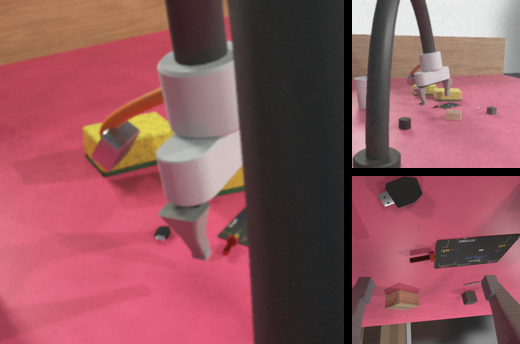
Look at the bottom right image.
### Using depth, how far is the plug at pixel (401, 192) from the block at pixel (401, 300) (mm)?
About 166 millimeters, straight-line.

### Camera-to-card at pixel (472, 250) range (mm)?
Around 138 millimeters.

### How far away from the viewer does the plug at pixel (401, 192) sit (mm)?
Depth: 70 millimeters.

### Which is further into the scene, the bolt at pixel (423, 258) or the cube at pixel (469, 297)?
The cube is the farther one.

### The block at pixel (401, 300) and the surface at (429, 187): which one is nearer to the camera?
The surface at (429, 187), it seems.

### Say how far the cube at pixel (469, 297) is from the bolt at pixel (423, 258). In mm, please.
About 179 millimeters apart.

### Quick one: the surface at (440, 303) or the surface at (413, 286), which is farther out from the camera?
The surface at (440, 303) lies farther out.

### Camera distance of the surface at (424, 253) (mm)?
Close to 131 millimeters.

